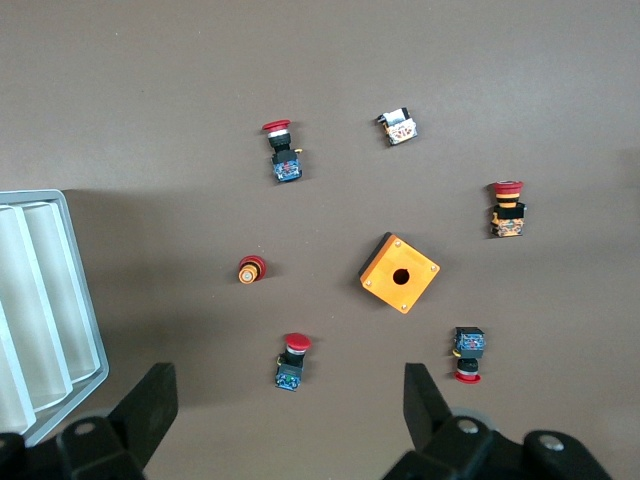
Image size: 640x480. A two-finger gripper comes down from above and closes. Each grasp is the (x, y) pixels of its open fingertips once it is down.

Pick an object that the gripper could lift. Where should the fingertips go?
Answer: [[377, 137], [415, 115]]

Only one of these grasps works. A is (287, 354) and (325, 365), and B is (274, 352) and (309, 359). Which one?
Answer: B

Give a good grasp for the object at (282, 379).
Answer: [[272, 353], [310, 363]]

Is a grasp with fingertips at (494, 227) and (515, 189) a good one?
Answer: No

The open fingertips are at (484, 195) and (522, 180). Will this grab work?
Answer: Yes

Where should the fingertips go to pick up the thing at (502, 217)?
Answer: [[477, 208], [533, 206]]

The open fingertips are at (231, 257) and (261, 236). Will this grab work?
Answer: No

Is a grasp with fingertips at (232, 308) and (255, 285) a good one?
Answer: No

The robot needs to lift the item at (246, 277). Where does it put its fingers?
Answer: [[234, 286], [271, 253]]

